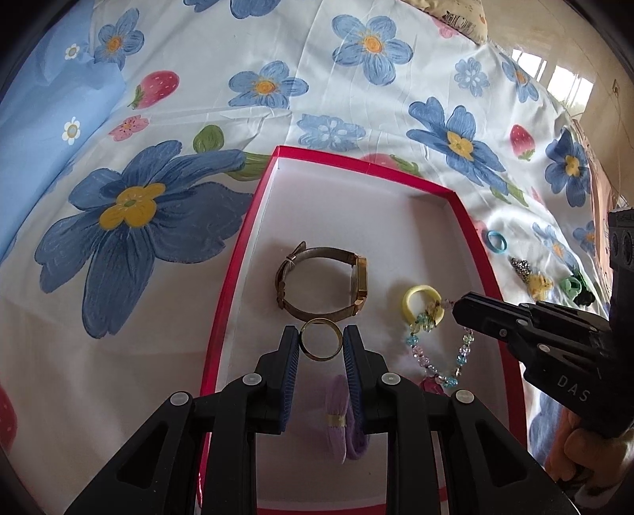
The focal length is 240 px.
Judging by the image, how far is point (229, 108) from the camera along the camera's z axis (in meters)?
0.344

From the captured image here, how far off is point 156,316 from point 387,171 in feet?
0.857

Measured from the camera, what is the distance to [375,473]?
10.8cm

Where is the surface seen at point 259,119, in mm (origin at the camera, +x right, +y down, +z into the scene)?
(-99, -241, 341)

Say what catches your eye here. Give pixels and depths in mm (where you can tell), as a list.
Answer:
- watch (323, 283): 180 mm
- gold ring (319, 343)
- red box (234, 277): 143 mm

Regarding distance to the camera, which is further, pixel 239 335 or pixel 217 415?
pixel 239 335

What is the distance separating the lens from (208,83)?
0.343 m

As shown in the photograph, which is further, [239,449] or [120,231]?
[120,231]

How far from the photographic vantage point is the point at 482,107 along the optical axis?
16.99 inches

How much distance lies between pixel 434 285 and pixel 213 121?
0.395m

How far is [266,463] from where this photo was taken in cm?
10.8

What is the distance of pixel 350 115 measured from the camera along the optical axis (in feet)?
1.334

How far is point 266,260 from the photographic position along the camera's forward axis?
181 millimetres

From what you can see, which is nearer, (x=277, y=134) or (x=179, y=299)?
(x=179, y=299)

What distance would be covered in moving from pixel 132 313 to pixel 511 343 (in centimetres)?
24.9

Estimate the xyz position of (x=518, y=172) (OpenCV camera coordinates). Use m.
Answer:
(0.551, -0.270, 0.491)

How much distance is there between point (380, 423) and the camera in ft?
0.214

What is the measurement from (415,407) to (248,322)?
11.6 centimetres
